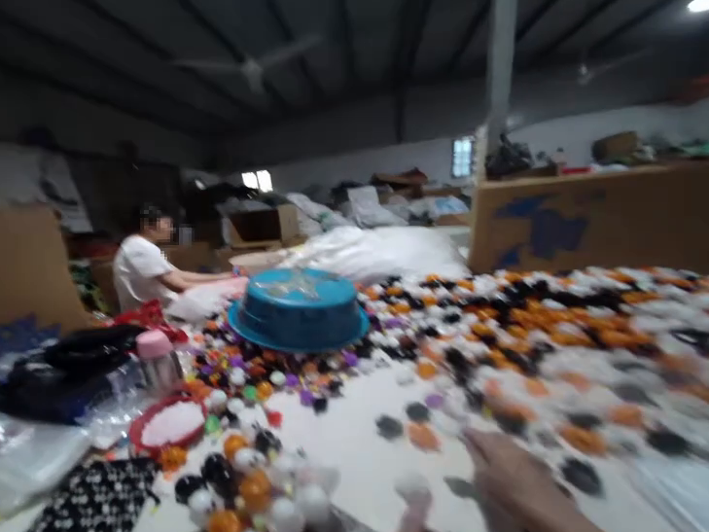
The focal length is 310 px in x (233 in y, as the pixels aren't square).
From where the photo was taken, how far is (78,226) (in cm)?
397.6

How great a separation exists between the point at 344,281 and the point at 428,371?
0.343 metres

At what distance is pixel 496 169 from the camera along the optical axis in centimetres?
244.4

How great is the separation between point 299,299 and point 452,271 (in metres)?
0.573

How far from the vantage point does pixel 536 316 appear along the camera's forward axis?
918mm

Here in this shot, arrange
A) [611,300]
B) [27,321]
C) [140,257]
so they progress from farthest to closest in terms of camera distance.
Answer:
[140,257]
[611,300]
[27,321]

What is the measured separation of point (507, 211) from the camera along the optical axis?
1.287 meters

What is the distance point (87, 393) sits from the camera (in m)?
0.496

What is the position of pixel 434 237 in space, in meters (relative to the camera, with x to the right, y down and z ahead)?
(0.291, -0.148, 1.356)

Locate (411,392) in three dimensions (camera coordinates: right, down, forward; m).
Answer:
(0.105, 0.341, 0.669)

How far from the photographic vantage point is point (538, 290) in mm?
985

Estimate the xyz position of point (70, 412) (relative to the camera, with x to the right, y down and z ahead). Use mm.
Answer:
(-545, 382, 465)

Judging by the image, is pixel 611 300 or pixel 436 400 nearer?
pixel 436 400

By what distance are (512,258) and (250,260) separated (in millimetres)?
1213

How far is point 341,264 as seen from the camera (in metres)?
1.188

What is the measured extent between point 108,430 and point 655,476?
2.754 feet

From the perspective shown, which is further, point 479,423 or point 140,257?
point 140,257

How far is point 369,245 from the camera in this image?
4.335 feet

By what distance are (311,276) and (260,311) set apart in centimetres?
20.0

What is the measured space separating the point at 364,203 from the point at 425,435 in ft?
11.835

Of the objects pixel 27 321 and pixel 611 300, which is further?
pixel 611 300

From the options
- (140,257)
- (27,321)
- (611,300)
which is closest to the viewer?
(27,321)

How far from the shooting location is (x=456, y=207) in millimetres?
3674
